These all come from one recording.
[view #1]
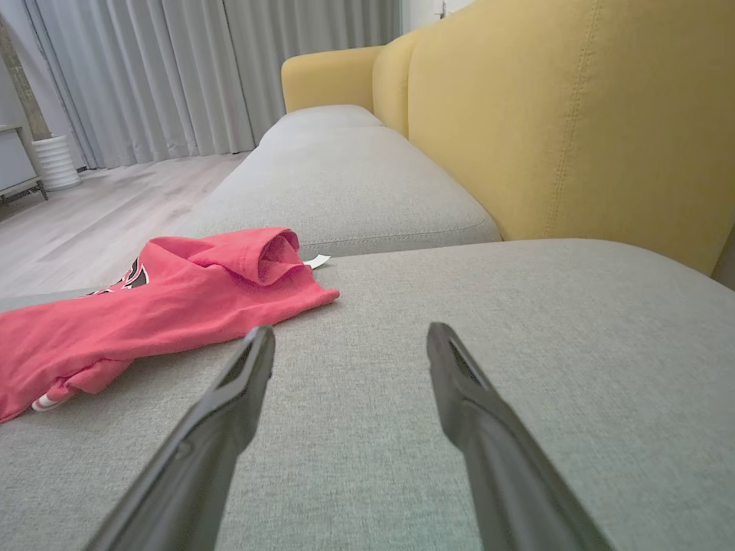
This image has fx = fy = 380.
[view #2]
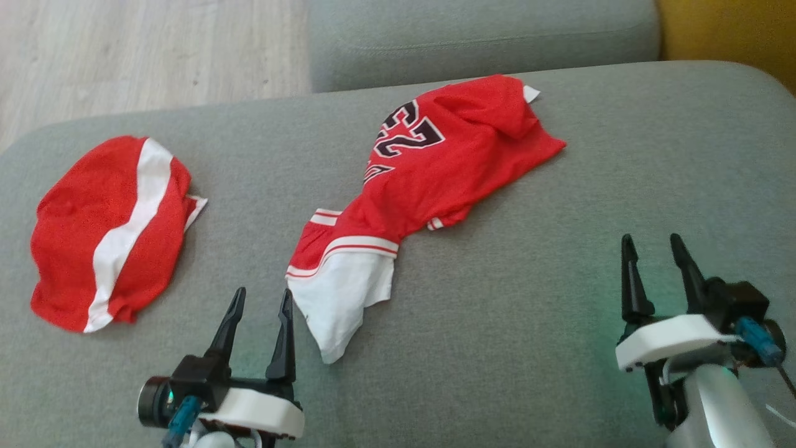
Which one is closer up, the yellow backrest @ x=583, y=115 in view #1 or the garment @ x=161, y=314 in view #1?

garment

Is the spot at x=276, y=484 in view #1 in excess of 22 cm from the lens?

No

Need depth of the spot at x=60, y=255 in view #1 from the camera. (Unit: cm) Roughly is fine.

152

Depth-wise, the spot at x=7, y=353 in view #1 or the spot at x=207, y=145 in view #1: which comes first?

spot at x=7, y=353 in view #1

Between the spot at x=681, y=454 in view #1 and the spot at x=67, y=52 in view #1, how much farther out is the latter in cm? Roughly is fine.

284

